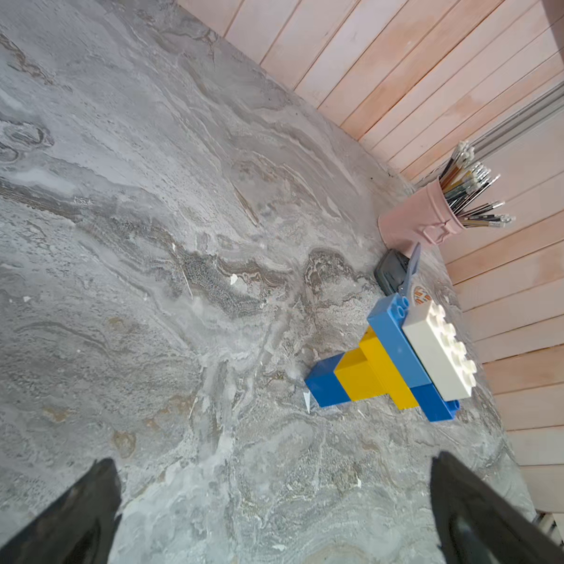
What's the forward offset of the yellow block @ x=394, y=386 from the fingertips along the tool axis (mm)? Approximately 130 mm.
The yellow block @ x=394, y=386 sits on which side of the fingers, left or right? Right.
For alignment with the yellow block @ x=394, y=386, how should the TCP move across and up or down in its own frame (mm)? 96 mm right / 92 mm down.
